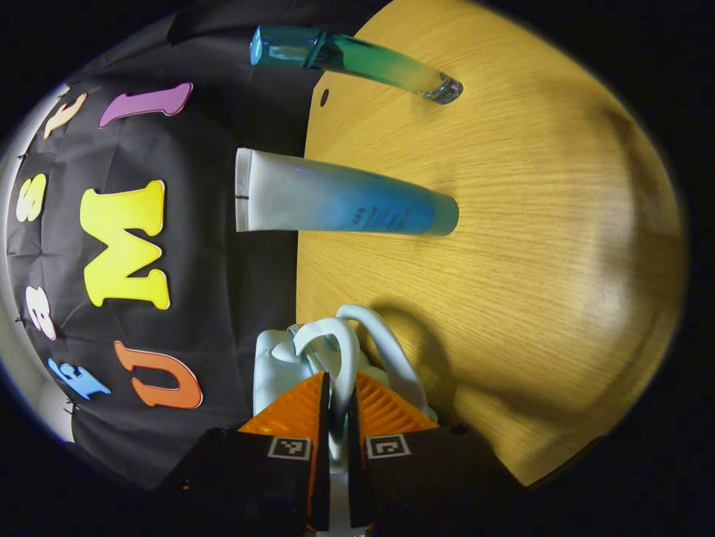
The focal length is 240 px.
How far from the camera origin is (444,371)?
5.46 inches

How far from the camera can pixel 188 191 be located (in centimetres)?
43.6

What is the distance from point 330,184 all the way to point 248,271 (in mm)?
519

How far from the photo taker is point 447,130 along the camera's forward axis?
0.131 m

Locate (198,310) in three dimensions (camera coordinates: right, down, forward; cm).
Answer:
(-39.7, 11.9, 49.5)

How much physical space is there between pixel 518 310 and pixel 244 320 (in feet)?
1.964

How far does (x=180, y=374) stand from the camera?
48.3 cm

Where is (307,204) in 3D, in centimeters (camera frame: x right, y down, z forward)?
(-2.0, -2.9, 9.1)

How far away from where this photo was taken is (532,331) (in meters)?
0.088

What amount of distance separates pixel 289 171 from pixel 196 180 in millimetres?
544

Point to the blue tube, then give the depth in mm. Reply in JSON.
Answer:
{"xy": [342, 201], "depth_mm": 96}

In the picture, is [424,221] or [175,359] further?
[175,359]

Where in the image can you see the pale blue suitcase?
[272,358]

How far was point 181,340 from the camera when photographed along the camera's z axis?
0.481 m

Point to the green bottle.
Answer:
[349, 60]

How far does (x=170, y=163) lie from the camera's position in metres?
0.396

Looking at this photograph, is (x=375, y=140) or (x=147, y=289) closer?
(x=375, y=140)

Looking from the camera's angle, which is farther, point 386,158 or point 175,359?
point 175,359

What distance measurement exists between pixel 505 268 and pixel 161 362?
783 millimetres

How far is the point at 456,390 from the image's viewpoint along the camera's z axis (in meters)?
0.126
